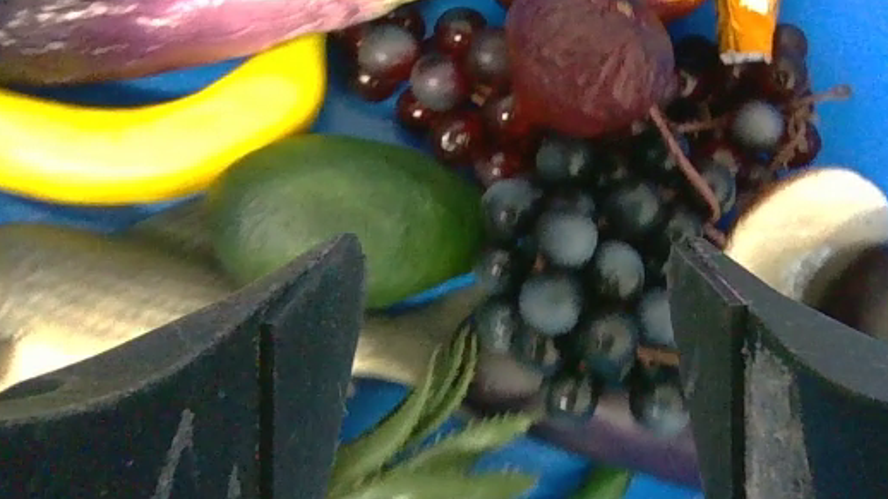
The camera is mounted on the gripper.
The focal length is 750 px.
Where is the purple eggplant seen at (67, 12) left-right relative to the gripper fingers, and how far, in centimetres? 13.8 cm left.
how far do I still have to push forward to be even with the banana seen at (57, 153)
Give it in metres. 0.068 m.
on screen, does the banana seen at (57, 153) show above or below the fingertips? Above.
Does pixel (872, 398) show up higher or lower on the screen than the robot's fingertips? Lower.
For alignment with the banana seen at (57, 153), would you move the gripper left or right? Left.
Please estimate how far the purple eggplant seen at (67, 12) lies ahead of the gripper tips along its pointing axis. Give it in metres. 0.095 m.
